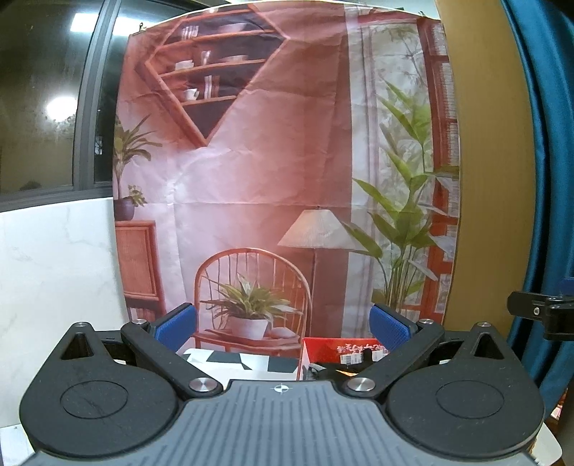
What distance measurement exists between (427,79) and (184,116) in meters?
0.767

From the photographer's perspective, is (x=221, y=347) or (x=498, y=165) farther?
(x=221, y=347)

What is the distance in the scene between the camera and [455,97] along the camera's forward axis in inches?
24.27

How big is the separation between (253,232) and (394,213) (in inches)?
16.62

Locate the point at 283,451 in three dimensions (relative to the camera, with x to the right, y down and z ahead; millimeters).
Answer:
(0, 40, 39)

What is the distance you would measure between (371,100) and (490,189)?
44.6cm

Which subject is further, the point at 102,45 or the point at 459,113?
the point at 102,45

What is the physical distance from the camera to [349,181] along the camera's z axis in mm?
733

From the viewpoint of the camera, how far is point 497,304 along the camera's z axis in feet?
2.061

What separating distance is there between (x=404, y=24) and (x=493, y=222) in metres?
0.695

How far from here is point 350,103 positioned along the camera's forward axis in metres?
0.685

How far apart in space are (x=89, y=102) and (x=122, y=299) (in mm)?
919

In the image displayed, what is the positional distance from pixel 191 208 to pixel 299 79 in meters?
0.512

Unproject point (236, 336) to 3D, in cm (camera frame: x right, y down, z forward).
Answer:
(-15.3, 33.1, 86.1)

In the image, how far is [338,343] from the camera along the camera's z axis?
1.970 ft

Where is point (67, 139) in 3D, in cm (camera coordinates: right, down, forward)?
(-95.2, -43.7, 84.0)

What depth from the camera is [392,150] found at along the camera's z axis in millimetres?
698

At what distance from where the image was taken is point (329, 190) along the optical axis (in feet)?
2.444

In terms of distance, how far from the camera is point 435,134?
0.665 metres

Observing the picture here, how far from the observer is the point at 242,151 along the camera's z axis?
2.451 ft
